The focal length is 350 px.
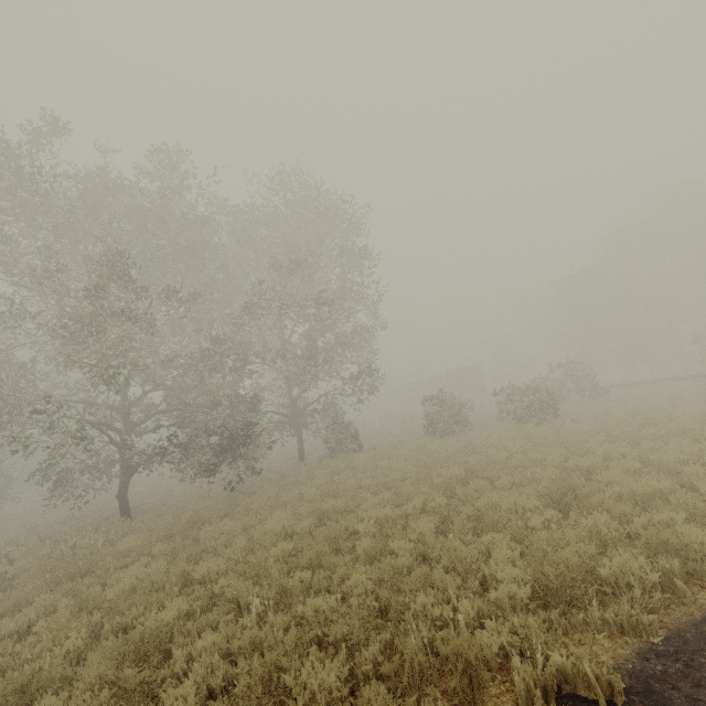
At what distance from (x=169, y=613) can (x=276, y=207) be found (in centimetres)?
1908

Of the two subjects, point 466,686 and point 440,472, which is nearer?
point 466,686

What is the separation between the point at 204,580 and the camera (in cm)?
791

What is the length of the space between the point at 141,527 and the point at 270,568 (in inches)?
348

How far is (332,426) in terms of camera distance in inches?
876

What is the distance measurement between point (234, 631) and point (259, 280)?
486 inches

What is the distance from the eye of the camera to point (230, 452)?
15.0 m

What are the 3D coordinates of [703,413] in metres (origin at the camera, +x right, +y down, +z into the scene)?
(12.94, 2.22, 13.04)

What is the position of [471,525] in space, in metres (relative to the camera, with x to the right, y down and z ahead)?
(2.58, 3.76, 7.69)

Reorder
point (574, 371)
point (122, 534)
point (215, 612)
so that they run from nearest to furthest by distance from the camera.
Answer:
1. point (215, 612)
2. point (122, 534)
3. point (574, 371)

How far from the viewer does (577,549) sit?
5.08m

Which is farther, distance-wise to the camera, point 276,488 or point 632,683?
point 276,488

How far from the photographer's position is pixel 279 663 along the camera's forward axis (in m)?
4.17

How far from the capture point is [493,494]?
331 inches

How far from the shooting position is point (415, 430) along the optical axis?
2745 centimetres

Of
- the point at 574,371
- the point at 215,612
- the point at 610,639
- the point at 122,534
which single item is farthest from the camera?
the point at 574,371

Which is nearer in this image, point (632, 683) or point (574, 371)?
point (632, 683)

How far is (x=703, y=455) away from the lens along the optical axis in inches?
340

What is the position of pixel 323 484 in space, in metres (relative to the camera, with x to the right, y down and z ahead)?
(-1.13, 5.09, 13.62)
